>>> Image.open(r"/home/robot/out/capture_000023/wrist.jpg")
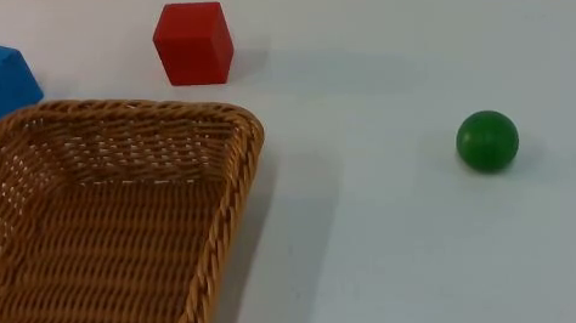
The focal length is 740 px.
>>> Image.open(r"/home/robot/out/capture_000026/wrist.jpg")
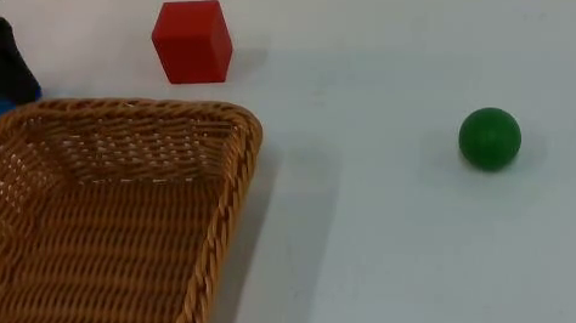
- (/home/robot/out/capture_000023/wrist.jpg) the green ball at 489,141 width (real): 1.7in
